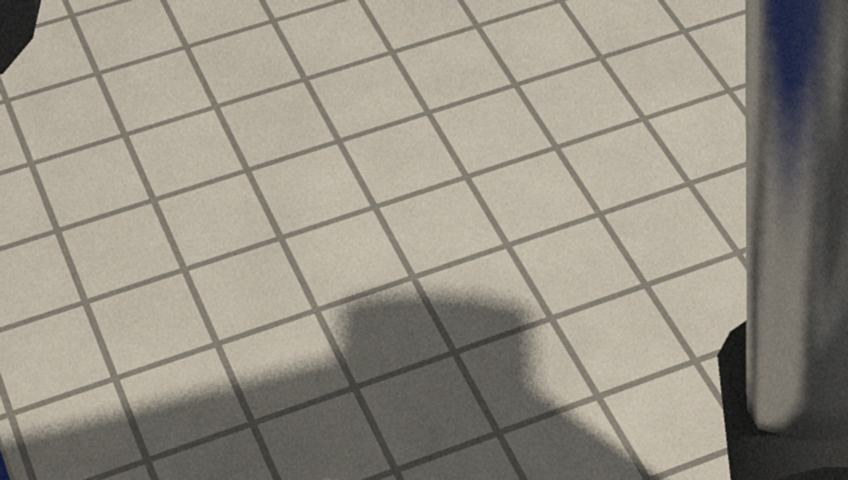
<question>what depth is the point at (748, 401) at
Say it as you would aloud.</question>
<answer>twenty-six inches</answer>
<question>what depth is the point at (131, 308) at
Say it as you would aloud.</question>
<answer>thirty-seven inches</answer>
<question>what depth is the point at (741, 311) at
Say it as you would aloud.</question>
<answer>thirty-seven inches</answer>
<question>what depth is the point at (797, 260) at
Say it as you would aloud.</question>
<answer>twenty-three inches</answer>
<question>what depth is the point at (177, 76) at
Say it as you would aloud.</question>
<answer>forty-one inches</answer>
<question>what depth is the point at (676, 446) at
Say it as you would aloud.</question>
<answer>thirty-five inches</answer>
